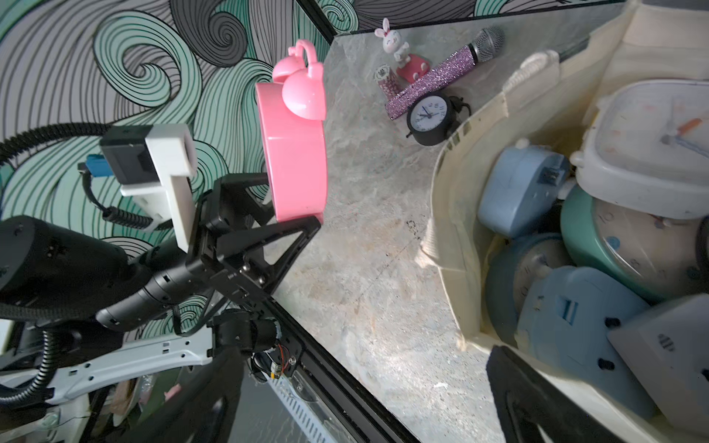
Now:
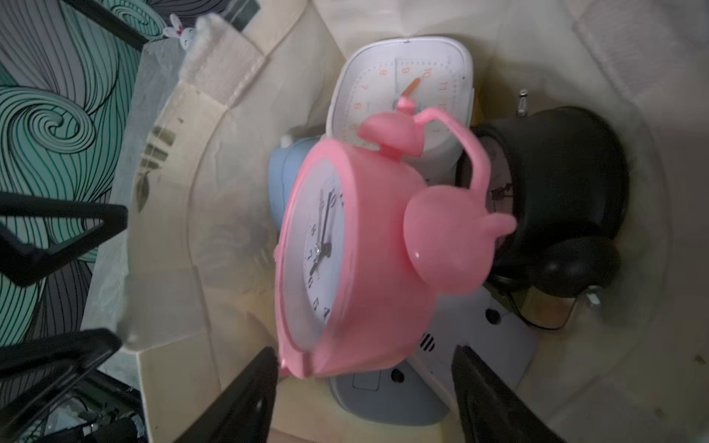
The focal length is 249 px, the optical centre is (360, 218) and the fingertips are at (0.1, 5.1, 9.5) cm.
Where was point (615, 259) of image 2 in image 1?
out of view
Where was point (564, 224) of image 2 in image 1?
out of view
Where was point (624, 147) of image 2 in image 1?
out of view
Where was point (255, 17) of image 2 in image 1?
[577, 54]
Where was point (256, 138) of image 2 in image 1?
[501, 138]
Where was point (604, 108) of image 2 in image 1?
out of view
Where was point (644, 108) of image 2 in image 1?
out of view
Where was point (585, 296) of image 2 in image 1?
out of view
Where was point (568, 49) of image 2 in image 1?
out of view
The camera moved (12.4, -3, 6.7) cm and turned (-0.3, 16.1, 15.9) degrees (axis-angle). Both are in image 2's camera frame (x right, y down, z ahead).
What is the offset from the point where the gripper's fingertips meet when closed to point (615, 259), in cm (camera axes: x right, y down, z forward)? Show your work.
In image 1: out of view, so can't triangulate
Depth ≈ 9.7 cm
Right of the camera = (x − centre x) × depth ÷ focal length = (615 − 360) × 9.7 ÷ 249 = 9.9 cm
Down from the camera = (y − centre y) × depth ÷ focal length = (259 − 218) × 9.7 ÷ 249 = 1.6 cm
Offset = (right, down, depth) − fingertips = (9.9, 1.6, 9.7) − (0.1, 5.1, 9.5) = (9.8, -3.5, 0.2) cm
Between the fingers? no
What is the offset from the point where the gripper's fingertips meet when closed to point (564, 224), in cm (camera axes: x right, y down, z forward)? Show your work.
In image 1: out of view, so can't triangulate
Depth ≈ 11.0 cm
Right of the camera = (x − centre x) × depth ÷ focal length = (564 − 360) × 11.0 ÷ 249 = 9.0 cm
Down from the camera = (y − centre y) × depth ÷ focal length = (224 − 218) × 11.0 ÷ 249 = 0.3 cm
Offset = (right, down, depth) − fingertips = (9.0, 0.3, 11.0) − (0.1, 5.1, 9.5) = (8.9, -4.8, 1.5) cm
Between the fingers? no
